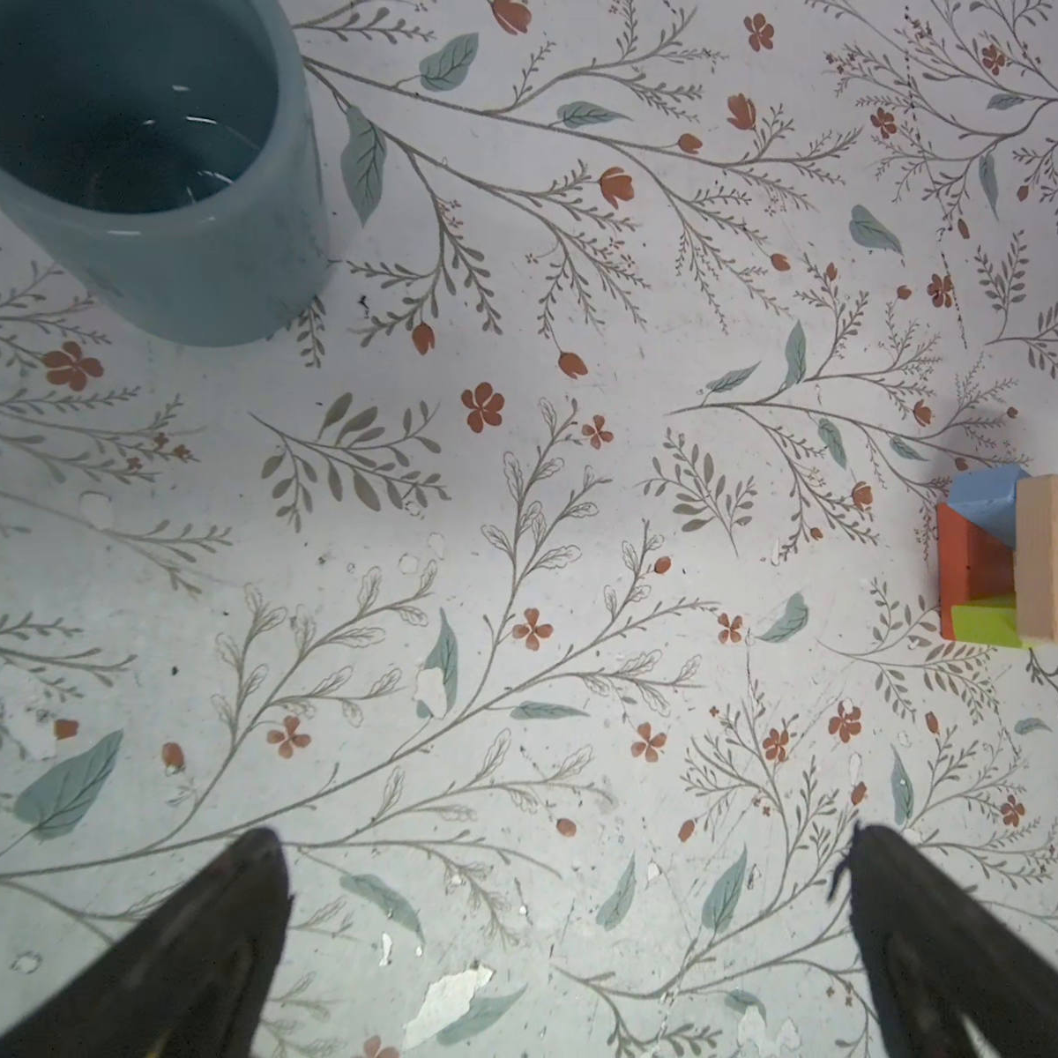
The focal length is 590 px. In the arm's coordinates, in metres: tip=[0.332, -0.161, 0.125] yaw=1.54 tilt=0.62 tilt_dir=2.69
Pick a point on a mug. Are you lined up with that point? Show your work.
Mug: pixel (128, 166)
Going straight down, the gripper lands at: (473, 710)
Gap right in the picture ~ -0.110 m
Gap up in the picture ~ 0.165 m
Picture right, in the arm's axes = (cos(yaw), sin(yaw)) = (cos(1.54), sin(1.54)) = (0.031, 1.000)
Picture up, in the arm's axes = (-sin(yaw), cos(yaw)) = (-1.000, 0.031)
Move = gap right * picture right + gap up * picture up = -0.110 * (0.031, 1.000) + 0.165 * (-1.000, 0.031) = (-0.168, -0.105) m
Goal = tip + move = (0.332, -0.161) + (-0.168, -0.105) = (0.164, -0.266) m
Length of the move = sqrt((-0.168)**2 + (-0.105)**2) = 0.198 m
Lined up (within 0.02 m)? 0.198 >= 0.02, so no
